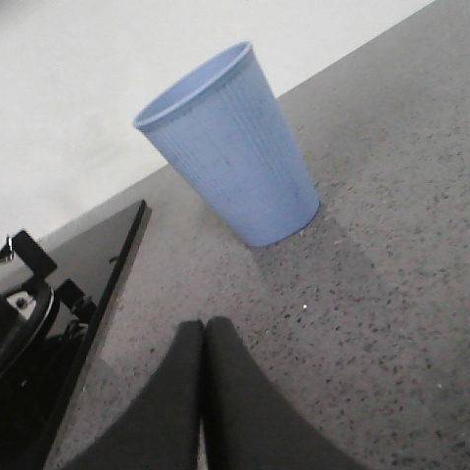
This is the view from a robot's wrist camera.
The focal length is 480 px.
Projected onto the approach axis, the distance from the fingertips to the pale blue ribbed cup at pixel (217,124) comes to 15.5 centimetres.
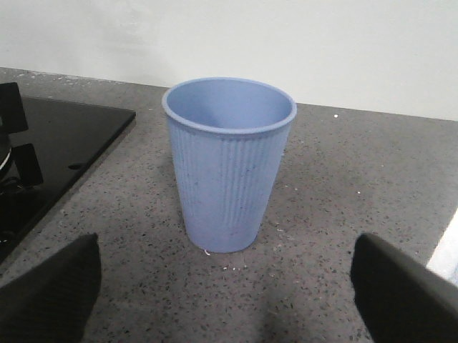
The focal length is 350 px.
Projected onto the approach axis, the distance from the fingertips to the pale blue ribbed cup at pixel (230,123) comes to 14.9 centimetres.
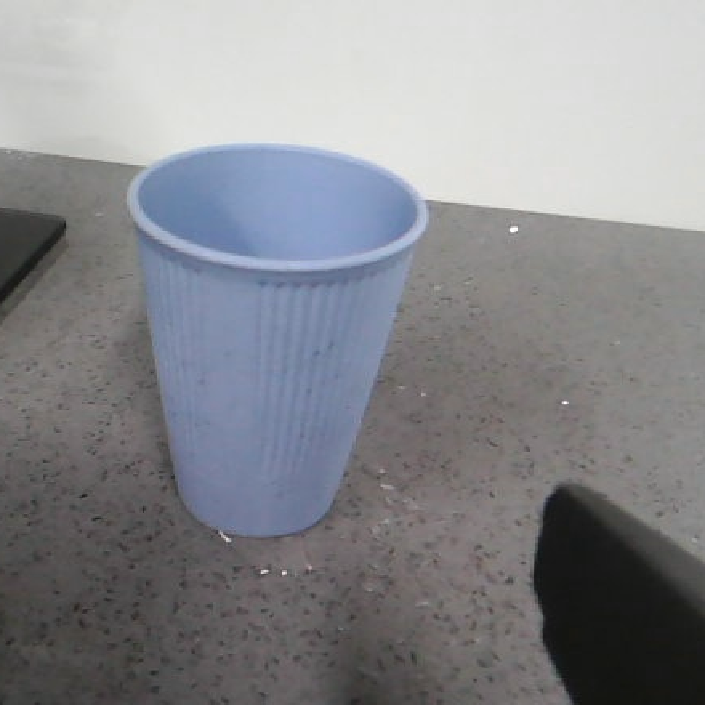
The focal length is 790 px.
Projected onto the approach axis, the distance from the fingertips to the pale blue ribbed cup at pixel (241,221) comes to 14.9 centimetres.
